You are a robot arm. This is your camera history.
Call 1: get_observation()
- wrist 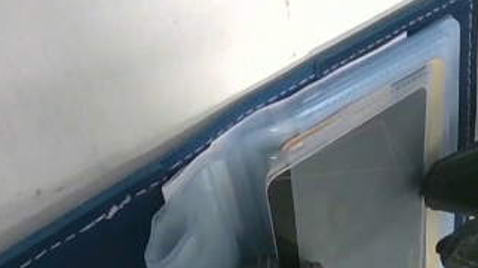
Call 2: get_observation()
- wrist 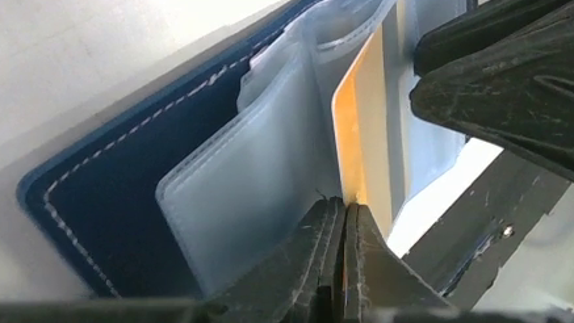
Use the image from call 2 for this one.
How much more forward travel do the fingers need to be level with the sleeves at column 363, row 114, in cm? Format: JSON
{"result_cm": 2.3}
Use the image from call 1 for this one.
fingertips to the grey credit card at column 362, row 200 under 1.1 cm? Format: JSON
{"result": false}
